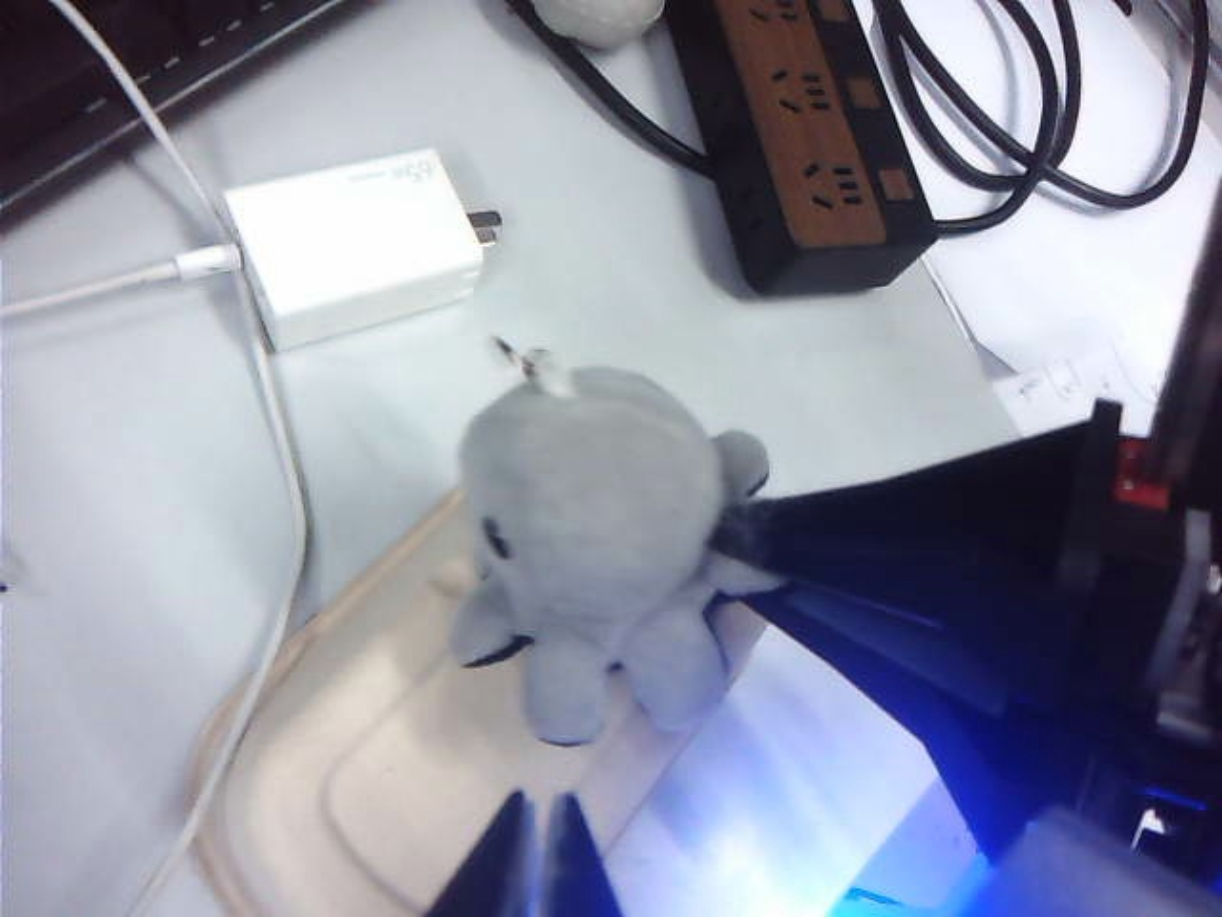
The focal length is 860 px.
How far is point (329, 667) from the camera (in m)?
0.249
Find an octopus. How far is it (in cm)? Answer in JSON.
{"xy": [594, 518], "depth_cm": 17.4}
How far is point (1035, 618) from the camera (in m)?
0.146
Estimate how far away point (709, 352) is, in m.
0.332
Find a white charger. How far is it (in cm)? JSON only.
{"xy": [365, 237], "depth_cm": 26.5}
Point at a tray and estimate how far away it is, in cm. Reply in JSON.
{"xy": [384, 784], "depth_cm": 24.4}
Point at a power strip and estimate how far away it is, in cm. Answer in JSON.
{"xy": [802, 155], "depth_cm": 32.7}
